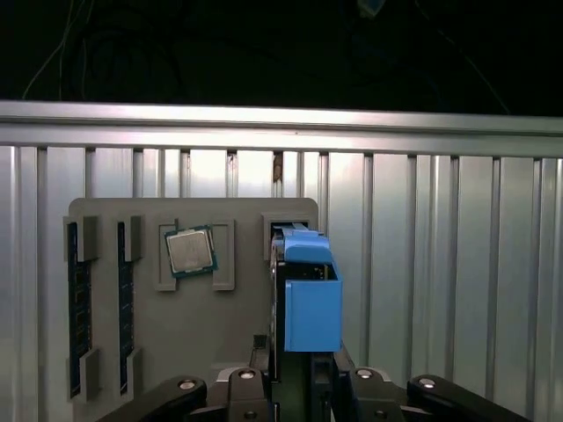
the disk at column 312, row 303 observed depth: 12 centimetres
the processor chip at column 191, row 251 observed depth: 28 centimetres
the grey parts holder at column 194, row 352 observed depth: 29 centimetres
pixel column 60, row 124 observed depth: 29 centimetres
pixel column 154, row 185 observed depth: 30 centimetres
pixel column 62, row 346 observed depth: 29 centimetres
